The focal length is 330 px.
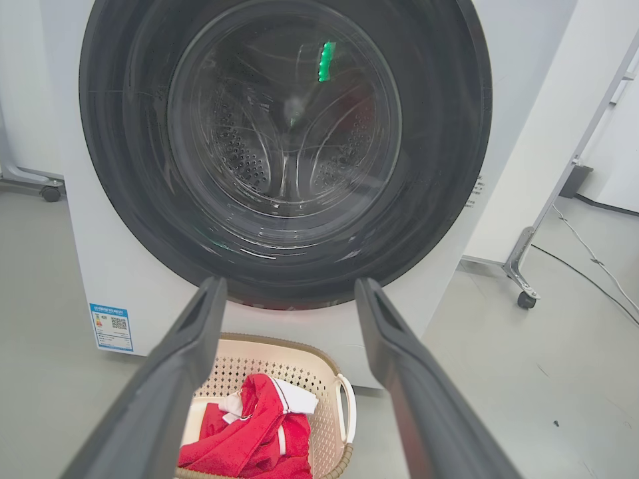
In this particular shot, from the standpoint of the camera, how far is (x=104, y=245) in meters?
0.467

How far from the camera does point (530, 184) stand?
104.6 cm

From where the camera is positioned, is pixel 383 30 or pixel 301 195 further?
pixel 301 195

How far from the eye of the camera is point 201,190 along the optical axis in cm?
45.3

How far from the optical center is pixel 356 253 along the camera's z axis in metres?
0.446

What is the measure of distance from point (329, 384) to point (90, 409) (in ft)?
1.204

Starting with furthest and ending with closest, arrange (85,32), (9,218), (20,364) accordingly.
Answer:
(9,218) → (20,364) → (85,32)

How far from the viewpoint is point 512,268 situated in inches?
44.92

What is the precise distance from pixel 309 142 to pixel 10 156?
1123 millimetres

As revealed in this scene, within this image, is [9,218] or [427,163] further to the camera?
[9,218]

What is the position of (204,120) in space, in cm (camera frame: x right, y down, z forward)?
(-15.3, -15.9, 43.3)

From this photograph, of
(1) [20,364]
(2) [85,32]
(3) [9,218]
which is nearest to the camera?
(2) [85,32]

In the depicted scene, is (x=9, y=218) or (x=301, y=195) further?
(x=9, y=218)

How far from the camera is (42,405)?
428 mm

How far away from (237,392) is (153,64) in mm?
477

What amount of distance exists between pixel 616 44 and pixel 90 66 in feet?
3.879

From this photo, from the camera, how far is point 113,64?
349 millimetres

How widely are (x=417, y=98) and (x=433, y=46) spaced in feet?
0.166

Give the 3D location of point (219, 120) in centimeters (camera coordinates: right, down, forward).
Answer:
(-13.3, -16.1, 43.8)

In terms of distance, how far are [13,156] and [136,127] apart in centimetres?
97.9

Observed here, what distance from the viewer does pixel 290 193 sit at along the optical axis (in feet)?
1.578

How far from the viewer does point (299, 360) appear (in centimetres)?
51.6

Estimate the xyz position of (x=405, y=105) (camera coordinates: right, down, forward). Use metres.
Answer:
(0.097, -0.152, 0.381)
